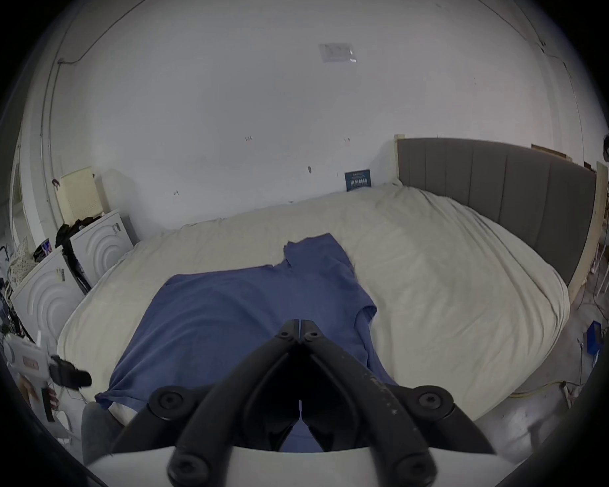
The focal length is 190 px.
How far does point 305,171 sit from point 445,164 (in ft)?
2.67

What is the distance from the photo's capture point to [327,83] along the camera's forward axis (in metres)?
0.88

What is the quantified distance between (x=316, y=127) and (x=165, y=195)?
1.19 metres

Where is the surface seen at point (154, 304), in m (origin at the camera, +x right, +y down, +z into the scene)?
(-0.457, 0.187, 0.434)

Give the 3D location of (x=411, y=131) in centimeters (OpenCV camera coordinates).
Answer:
(74.5, -77.9, 102.0)

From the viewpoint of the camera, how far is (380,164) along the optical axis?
1.13 metres

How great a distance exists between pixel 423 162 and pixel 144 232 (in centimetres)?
208.4

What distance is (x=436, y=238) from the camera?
47.5 centimetres

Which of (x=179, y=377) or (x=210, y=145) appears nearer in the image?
(x=179, y=377)

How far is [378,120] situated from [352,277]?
1127mm

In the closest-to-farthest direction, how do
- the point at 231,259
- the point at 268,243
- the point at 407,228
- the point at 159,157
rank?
the point at 407,228 < the point at 231,259 < the point at 268,243 < the point at 159,157

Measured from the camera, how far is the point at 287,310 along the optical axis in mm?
378

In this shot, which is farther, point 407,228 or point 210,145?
point 210,145

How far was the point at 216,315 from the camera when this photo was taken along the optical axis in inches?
15.08

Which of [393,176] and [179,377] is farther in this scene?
[393,176]

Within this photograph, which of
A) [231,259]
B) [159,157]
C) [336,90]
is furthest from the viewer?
[159,157]

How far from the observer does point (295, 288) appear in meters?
0.43

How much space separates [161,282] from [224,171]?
83.0 cm

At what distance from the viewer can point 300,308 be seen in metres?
0.38

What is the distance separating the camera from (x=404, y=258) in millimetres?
448

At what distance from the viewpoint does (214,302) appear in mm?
419

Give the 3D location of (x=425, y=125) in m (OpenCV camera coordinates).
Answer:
(0.873, -0.844, 0.994)

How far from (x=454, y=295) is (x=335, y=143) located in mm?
1073
